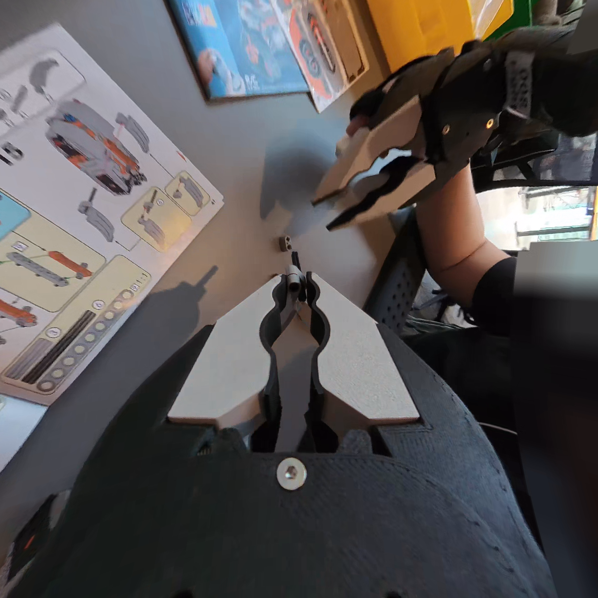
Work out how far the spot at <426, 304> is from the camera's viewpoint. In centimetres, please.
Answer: 202.0 centimetres.
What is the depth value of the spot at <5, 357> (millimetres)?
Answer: 132 millimetres.
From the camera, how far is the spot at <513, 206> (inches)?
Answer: 149.8 inches.
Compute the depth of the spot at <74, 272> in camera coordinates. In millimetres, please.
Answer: 151 millimetres.
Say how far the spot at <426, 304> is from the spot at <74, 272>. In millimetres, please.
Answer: 2203 millimetres.
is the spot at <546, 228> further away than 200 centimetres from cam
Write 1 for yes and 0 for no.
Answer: 1
